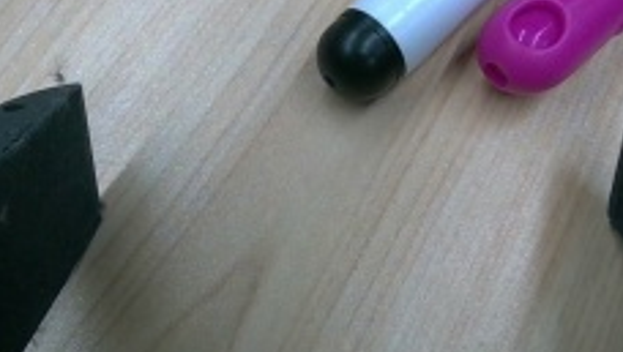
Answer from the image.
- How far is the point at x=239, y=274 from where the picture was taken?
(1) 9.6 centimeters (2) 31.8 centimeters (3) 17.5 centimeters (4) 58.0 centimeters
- 1
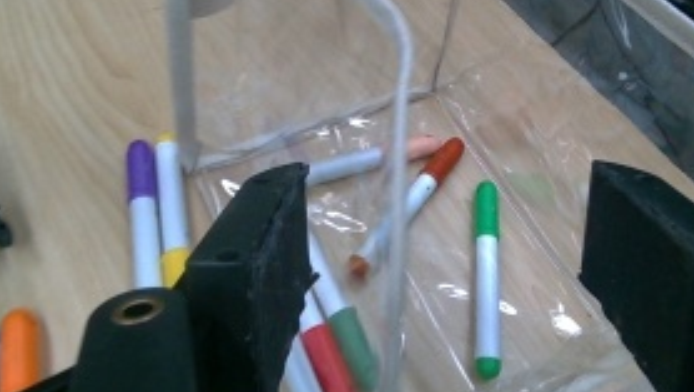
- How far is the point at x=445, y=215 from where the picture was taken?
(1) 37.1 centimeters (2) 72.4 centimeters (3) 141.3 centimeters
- 1
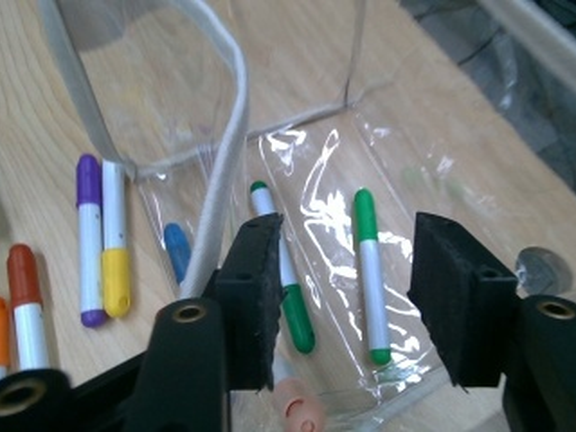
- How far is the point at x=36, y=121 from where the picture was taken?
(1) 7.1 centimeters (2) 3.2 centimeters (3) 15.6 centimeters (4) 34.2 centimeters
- 4
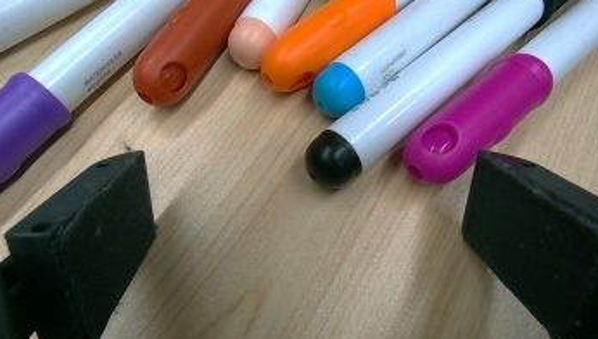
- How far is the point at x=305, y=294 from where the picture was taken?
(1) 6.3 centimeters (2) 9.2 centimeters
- 2
